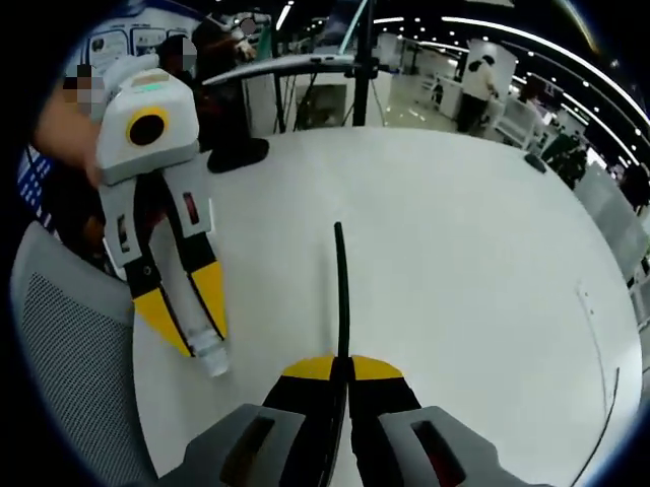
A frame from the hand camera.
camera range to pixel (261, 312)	16 centimetres
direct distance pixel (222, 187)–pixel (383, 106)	191 centimetres
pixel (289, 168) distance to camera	28 centimetres
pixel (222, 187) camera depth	25 centimetres
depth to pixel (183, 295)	16 centimetres
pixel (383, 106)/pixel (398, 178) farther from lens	pixel (383, 106)
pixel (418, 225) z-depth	22 centimetres
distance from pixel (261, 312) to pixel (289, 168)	20 centimetres
